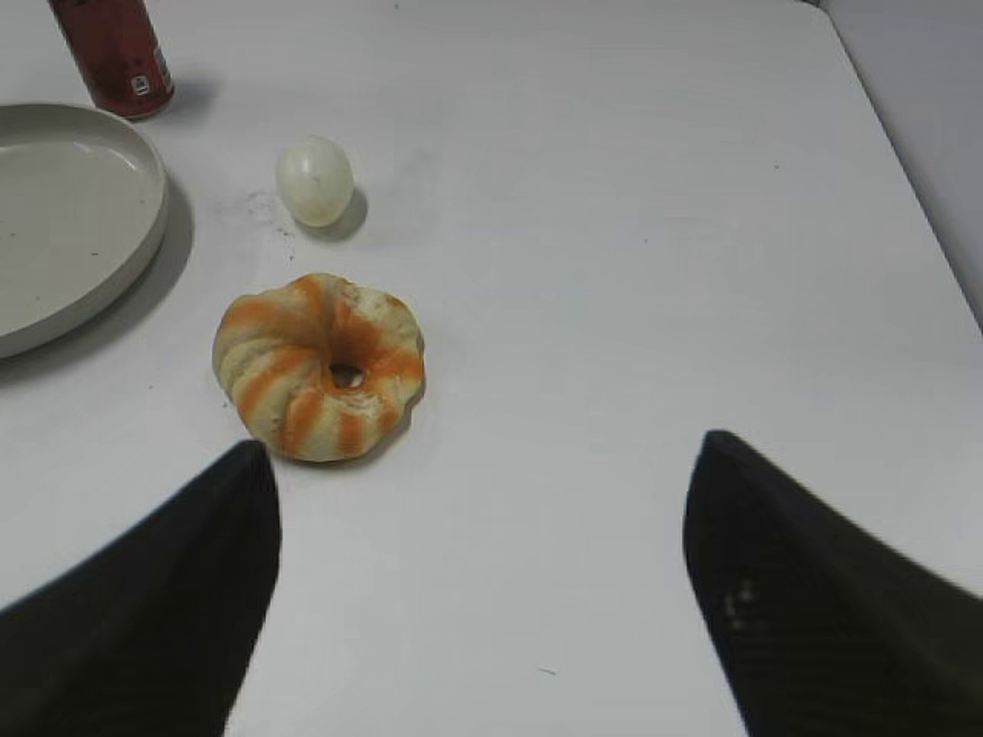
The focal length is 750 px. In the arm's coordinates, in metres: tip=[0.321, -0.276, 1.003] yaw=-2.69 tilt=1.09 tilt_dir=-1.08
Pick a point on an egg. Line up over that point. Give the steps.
Egg: pixel (315, 183)
Where the gripper would land: below the image
Offset right in the image ≈ -0.113 m
Offset up in the image ≈ 0.304 m
Image right, in the arm's axes = (cos(yaw), sin(yaw)) = (cos(-2.69), sin(-2.69)) = (-0.900, -0.436)
Image up, in the arm's axes = (-sin(yaw), cos(yaw)) = (0.436, -0.900)
Move = offset right × image right + offset up × image up = -0.113 × (-0.900, -0.436) + 0.304 × (0.436, -0.900) = (0.234, -0.224) m
Goal = tip + move = (0.321, -0.276) + (0.234, -0.224) = (0.555, -0.500) m
Distance to move = √(0.234² + (-0.224)²) = 0.324 m
Lined up to begin with (within 0.02 m)? 0.324 ≥ 0.02, so no
